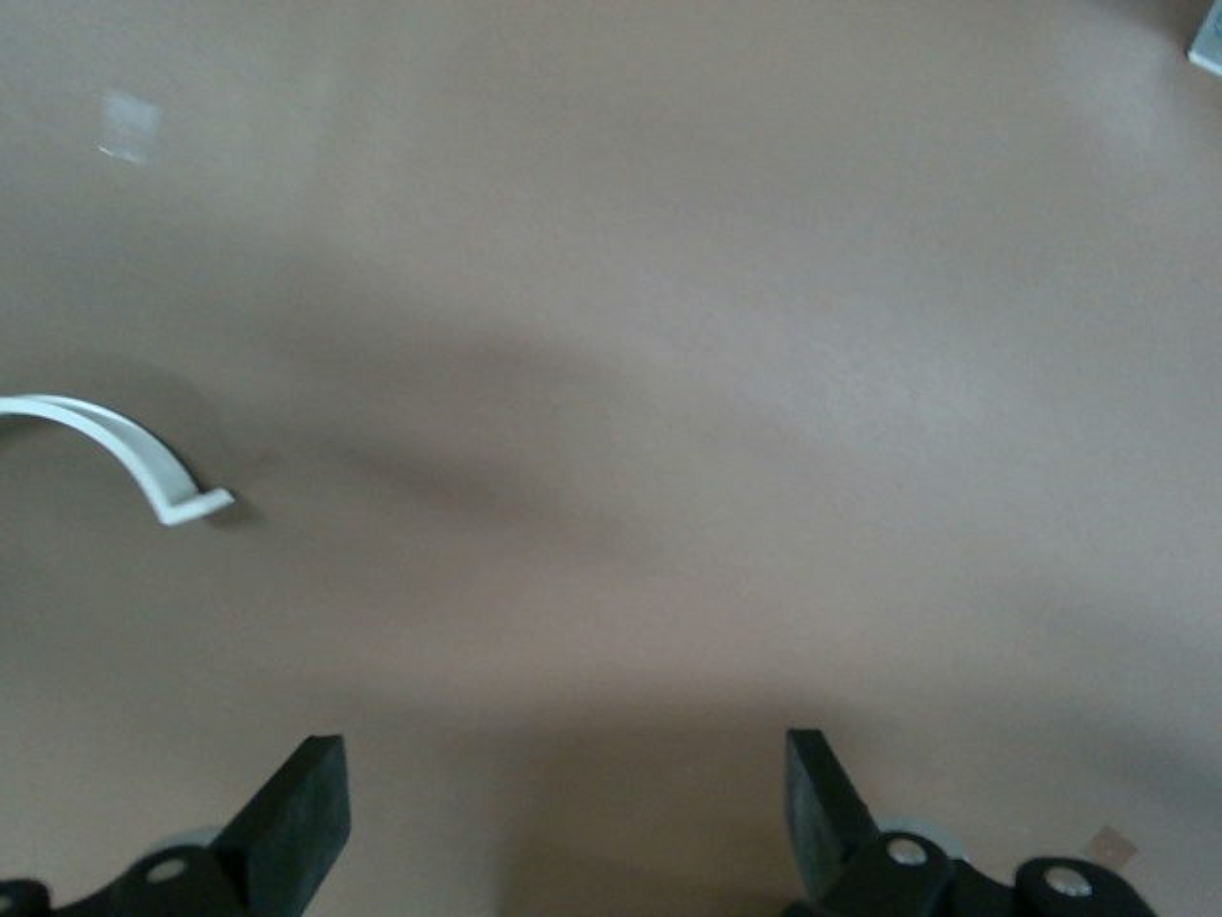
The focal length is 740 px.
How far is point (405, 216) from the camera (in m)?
0.377
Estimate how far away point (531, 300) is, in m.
0.386
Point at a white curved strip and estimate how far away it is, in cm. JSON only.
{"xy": [115, 440], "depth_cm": 37.1}
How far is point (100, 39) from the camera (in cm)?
35.8
